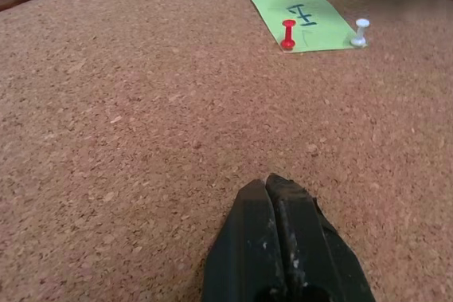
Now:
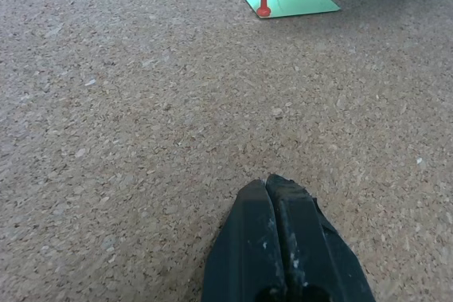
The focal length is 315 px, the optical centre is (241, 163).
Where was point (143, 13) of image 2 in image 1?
[166, 46]
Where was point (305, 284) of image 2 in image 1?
on the gripper
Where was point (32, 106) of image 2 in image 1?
[56, 146]
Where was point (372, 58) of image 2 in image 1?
[402, 90]
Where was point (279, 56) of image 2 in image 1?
[308, 89]
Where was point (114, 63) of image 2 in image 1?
[139, 98]
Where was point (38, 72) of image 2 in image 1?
[62, 110]
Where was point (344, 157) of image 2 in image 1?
[388, 197]
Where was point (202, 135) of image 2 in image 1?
[237, 175]
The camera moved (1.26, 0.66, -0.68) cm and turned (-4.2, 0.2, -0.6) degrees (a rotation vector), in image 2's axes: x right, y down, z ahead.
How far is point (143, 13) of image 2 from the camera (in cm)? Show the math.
Match in image 1: (166, 46)
Lens distortion: small
Corrected for the turn = (166, 46) rotated by (4.2, -0.2, 0.6) degrees = (164, 18)
Shift in x = 164 − 143 = 21 px
Pixels from centre = 164 − 241 = -77 px
Depth = (focal length × move right − pixels from centre × move ahead) / shift = (315 × 1.26 − (-77) × (-0.68)) / 21 = (396.9 − 52.36) / 21 = 344.54 / 21 = 16.4 cm
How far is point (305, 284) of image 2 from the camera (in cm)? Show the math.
Match in image 1: it moves with the camera, so can't triangulate
Depth ≈ 5.7 cm
